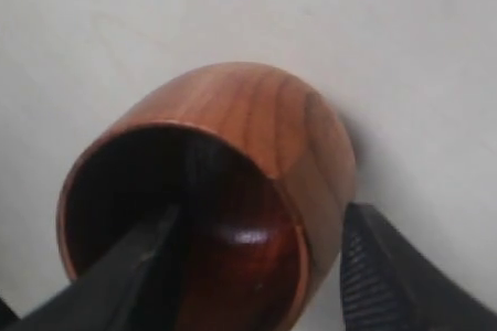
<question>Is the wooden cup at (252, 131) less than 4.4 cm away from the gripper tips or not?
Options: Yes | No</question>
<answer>Yes</answer>
